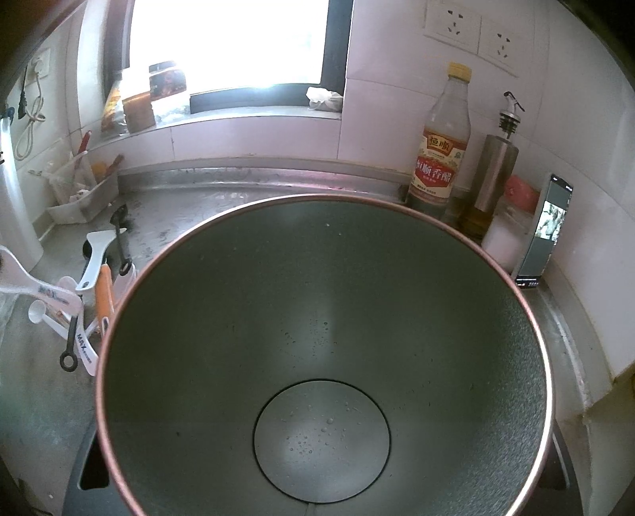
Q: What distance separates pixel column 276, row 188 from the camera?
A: 36.8 cm
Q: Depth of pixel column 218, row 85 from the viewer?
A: 36.6 cm
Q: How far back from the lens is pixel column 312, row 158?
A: 35.1 cm
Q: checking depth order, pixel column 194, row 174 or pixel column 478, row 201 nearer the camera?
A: pixel column 478, row 201
